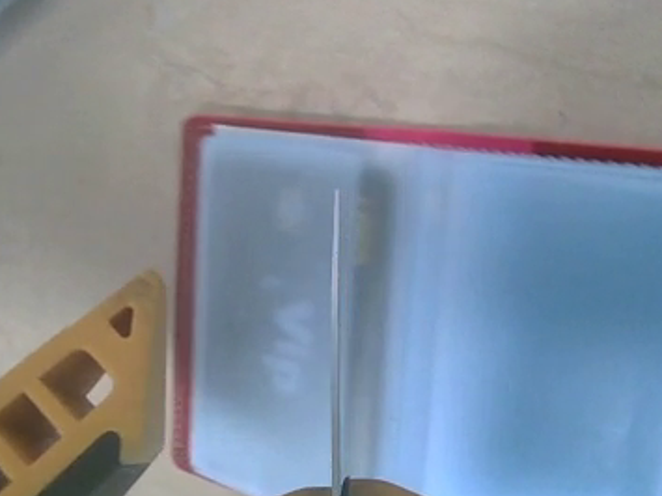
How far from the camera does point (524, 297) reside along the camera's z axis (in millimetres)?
148

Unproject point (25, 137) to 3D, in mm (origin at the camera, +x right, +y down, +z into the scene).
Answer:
(-111, -40, 267)

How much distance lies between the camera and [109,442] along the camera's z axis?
0.129 metres

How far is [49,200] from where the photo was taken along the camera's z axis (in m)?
0.261

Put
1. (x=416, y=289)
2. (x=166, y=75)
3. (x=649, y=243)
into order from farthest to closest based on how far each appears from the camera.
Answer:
1. (x=166, y=75)
2. (x=416, y=289)
3. (x=649, y=243)

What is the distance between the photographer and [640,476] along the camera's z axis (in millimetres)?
137

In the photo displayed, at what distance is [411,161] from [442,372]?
0.153ft

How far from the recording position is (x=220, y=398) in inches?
8.02

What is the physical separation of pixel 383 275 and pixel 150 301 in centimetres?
5.3

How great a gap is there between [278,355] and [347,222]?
0.137ft

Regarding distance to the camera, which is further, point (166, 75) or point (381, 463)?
point (166, 75)

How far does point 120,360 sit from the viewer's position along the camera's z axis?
0.450ft

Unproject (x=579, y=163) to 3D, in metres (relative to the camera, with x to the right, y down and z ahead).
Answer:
(0.048, -0.016, 0.140)

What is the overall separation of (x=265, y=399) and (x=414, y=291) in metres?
0.056

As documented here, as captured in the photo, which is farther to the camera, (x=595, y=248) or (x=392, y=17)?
(x=392, y=17)

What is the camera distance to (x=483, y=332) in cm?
15.4

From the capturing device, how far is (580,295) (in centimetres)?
14.1

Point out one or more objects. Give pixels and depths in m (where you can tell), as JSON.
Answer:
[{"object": "card holder", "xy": [551, 351], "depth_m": 0.145}, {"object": "thin card", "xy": [336, 344]}]
